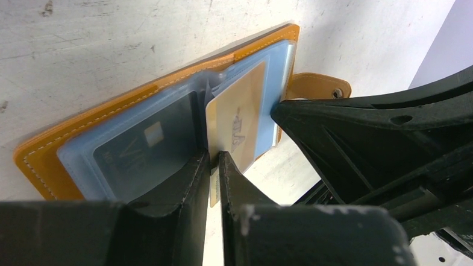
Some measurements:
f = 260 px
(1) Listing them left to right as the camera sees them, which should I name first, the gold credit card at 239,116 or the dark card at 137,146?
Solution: the dark card
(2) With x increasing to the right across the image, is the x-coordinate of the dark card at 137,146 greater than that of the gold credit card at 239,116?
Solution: no
